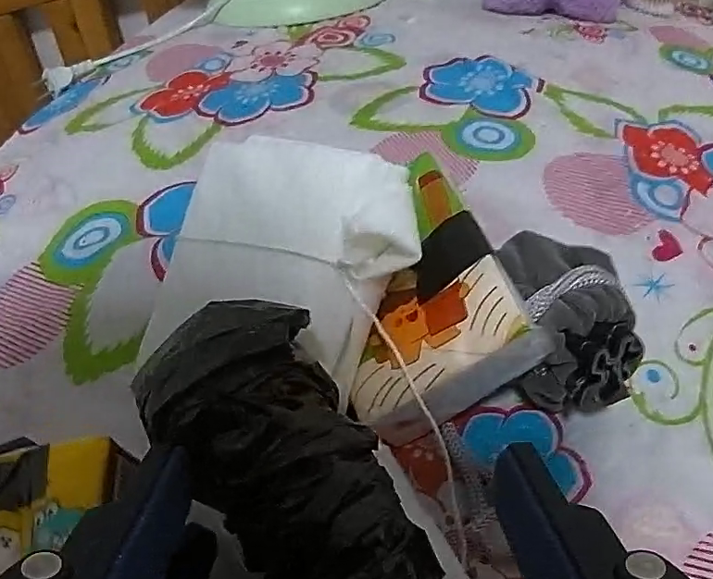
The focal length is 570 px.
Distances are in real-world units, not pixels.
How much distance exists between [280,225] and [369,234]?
0.027 meters

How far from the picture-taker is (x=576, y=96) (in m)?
0.309

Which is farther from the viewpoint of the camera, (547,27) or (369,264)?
(547,27)

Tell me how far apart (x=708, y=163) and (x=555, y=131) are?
0.088 m

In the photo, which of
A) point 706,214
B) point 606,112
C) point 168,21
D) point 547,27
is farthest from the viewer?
point 168,21

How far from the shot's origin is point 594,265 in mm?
161

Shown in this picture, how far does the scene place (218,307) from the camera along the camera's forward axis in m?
0.123

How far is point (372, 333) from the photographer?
0.150 meters

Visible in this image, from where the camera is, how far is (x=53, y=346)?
0.663 ft

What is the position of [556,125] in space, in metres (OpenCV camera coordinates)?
(0.108, -0.089, 0.286)

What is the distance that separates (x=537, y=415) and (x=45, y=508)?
142mm

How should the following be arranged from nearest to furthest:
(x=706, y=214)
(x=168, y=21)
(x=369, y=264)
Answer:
(x=369, y=264) → (x=706, y=214) → (x=168, y=21)

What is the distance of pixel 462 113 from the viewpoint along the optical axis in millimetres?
300

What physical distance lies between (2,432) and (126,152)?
182 millimetres

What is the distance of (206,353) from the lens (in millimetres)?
115

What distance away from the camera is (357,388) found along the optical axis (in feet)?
0.490

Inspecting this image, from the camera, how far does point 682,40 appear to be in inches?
15.16

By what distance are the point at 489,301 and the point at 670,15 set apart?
474 mm

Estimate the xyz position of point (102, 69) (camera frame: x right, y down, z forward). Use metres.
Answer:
(-0.206, -0.181, 0.409)

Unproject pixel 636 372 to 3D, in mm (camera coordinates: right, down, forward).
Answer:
(94, 27, 174)

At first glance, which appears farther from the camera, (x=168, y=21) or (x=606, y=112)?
(x=168, y=21)

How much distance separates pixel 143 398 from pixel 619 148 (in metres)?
0.256
